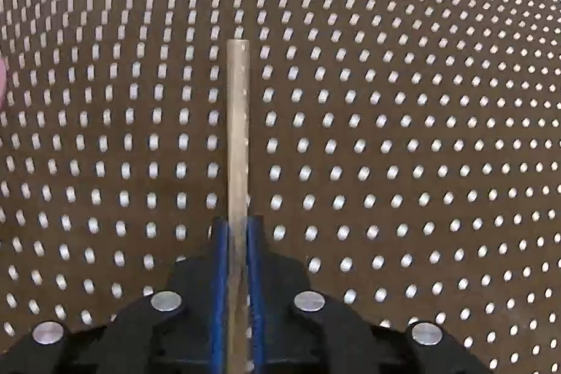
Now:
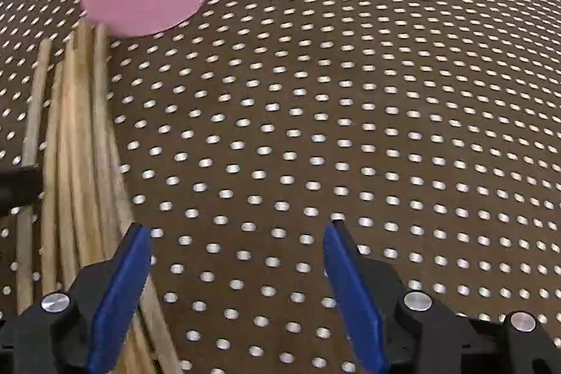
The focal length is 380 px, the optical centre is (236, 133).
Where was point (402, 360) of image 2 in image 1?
on the gripper
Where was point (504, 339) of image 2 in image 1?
on the gripper
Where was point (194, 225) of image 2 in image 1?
out of view
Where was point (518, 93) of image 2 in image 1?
[437, 133]
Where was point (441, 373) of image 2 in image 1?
on the gripper
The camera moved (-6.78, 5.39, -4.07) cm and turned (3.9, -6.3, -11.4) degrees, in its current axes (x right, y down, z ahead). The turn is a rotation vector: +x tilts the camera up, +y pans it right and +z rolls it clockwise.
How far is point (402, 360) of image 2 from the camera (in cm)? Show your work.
Same point in image 1: it moves with the camera, so can't triangulate
Depth ~ 6.3 cm
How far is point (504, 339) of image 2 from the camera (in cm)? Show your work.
Same point in image 1: it moves with the camera, so can't triangulate
Depth ~ 6.0 cm
